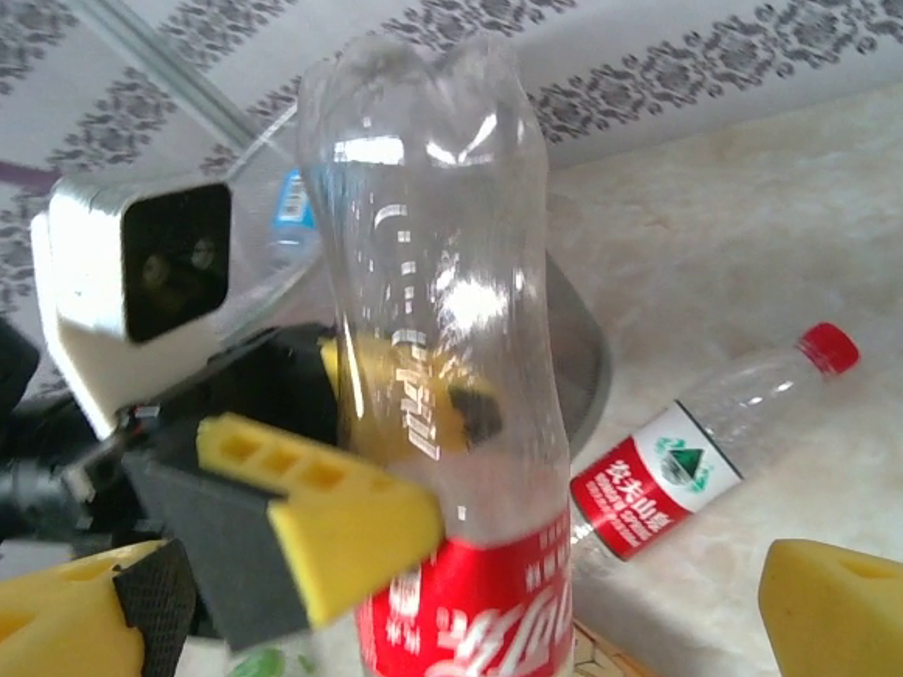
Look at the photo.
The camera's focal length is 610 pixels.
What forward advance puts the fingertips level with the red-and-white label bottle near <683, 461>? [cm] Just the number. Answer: 22.8
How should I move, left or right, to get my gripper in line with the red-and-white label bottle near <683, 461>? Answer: right
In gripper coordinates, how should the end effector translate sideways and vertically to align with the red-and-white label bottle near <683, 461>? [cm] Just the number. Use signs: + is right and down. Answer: [12.6, 15.2]
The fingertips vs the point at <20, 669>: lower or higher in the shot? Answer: higher
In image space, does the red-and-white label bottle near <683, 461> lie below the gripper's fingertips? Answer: no
